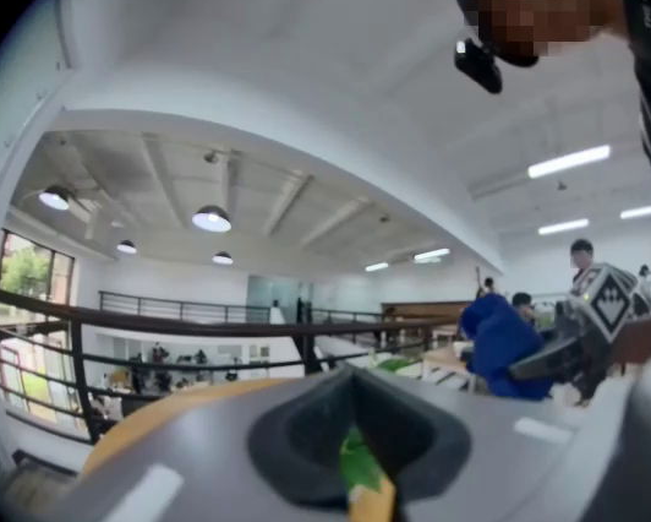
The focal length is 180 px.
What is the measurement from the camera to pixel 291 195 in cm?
393.9

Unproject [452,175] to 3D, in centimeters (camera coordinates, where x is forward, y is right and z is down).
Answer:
(273.7, 222.1, -160.1)

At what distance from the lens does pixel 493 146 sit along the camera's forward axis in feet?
6.771

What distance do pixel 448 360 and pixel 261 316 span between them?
5478mm

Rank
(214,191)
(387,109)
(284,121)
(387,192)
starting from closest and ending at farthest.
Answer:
(284,121)
(387,192)
(387,109)
(214,191)

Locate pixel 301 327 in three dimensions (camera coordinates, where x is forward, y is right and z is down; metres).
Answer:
(1.089, -0.153, 0.407)

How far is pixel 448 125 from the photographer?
206.7 centimetres

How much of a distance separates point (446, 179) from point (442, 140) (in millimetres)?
649

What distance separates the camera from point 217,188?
3.730 meters

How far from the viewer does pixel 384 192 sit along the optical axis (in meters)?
1.646

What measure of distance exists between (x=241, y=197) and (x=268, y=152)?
11.109 ft

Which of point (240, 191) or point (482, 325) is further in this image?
point (240, 191)

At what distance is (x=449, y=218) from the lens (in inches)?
90.88

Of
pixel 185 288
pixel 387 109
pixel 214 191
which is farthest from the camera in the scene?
pixel 185 288

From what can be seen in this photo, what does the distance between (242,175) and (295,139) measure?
2.778 metres

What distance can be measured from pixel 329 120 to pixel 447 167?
2.455 m

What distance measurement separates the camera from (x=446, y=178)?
8.422 ft

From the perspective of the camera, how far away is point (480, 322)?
19.7cm

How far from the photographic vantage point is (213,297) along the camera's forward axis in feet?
16.539

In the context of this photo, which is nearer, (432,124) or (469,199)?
(432,124)

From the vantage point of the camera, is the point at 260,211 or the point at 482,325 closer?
the point at 482,325

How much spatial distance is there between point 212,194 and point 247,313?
135.53 inches

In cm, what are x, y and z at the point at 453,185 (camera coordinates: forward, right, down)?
(268.1, 218.5, -138.0)
